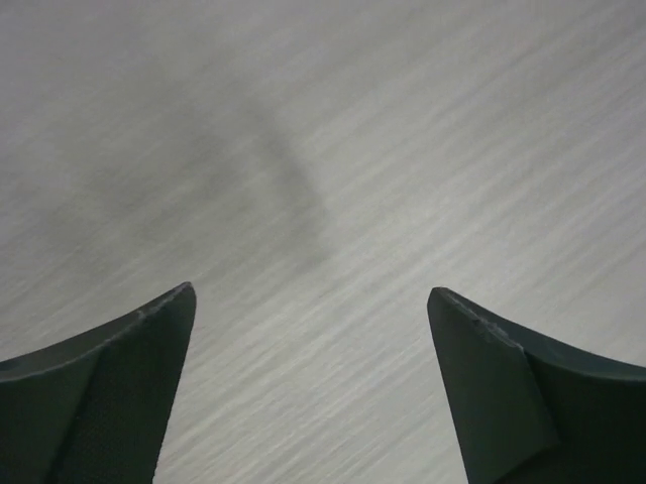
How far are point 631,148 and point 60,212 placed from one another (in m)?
0.412

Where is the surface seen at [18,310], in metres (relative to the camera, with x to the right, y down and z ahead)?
(-0.191, 0.041, 0.245)

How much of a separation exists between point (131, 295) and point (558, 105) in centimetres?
33.0

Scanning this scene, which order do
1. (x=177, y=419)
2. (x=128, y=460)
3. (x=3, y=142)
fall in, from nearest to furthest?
(x=128, y=460), (x=3, y=142), (x=177, y=419)

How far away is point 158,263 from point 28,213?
0.081 m

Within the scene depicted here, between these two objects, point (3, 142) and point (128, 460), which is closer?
point (128, 460)

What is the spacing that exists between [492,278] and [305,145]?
0.172 meters

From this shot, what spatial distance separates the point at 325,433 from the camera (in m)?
0.295

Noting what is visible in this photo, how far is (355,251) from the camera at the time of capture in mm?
279

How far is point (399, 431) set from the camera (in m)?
0.306

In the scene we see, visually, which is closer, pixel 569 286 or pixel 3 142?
pixel 3 142

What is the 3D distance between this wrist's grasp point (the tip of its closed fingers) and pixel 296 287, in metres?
0.127

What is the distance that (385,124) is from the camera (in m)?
0.269

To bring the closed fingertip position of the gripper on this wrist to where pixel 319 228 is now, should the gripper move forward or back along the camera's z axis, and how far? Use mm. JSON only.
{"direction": "forward", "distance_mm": 122}

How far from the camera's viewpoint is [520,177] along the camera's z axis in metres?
0.293

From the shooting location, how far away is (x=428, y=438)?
0.312 meters

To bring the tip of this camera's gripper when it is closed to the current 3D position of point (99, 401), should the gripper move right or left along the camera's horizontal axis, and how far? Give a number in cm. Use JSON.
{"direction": "left", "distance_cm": 4.5}

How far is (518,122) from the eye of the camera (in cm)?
28.6

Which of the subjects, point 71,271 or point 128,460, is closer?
point 128,460

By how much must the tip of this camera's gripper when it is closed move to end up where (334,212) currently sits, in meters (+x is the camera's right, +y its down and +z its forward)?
(0.011, -0.040, 0.122)

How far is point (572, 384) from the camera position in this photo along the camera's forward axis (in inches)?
2.67

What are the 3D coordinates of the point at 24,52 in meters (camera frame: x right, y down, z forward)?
(-0.172, -0.110, 0.226)

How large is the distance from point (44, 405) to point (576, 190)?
0.346m

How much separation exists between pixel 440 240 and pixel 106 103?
0.237m

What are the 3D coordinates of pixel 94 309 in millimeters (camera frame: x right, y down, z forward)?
(-148, 42, 253)

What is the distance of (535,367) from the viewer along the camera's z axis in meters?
0.079

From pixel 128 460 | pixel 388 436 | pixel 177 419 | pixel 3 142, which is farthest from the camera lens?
pixel 388 436
